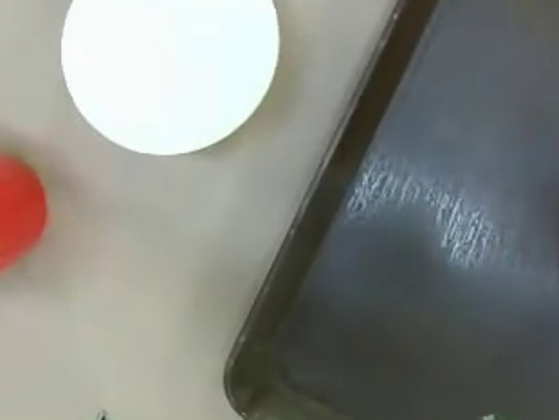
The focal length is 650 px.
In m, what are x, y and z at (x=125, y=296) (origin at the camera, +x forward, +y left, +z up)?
(0.380, 0.092, -0.051)

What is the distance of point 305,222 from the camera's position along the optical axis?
0.340 meters

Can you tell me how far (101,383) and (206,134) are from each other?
178 mm

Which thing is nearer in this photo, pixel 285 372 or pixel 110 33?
pixel 110 33

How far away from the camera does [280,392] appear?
36.9 cm

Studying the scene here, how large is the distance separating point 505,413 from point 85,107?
0.955 ft

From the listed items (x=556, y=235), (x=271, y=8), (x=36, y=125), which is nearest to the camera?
(x=271, y=8)

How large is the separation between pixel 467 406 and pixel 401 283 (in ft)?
0.278

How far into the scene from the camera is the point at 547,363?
350 millimetres

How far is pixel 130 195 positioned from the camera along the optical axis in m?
0.374

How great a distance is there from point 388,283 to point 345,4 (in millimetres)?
157

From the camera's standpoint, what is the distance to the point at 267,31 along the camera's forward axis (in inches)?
12.11

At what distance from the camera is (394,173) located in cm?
35.2

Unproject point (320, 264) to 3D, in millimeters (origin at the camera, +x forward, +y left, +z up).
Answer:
(361, -22, -30)

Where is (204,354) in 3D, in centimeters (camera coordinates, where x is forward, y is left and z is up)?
(37.7, 4.4, -8.5)

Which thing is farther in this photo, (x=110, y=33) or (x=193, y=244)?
(x=193, y=244)

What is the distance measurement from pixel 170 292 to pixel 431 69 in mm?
195

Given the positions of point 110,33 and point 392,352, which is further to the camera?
point 392,352

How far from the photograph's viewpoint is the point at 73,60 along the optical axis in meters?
0.319

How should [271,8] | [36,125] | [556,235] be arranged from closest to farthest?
[271,8] → [556,235] → [36,125]

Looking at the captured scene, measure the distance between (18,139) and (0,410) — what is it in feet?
0.594

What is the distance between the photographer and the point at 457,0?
1.112ft

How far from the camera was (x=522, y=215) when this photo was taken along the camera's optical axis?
1.130ft
